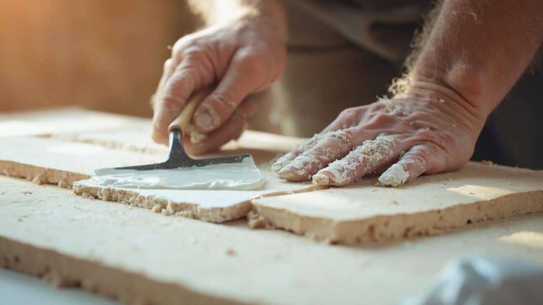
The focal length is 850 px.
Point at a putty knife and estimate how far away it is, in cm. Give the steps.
Pixel: (177, 143)
Edges: (114, 168), (250, 155)
Size in the image = √((250 - 114)² + (168 - 155)²) = 137 px
True size ≈ 11.0 cm
Depth = focal length × true size / size in the image = 850 × 11.0 / 137 = 68.2 cm
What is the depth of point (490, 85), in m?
0.672
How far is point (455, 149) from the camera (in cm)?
66.0
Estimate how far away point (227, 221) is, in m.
0.569
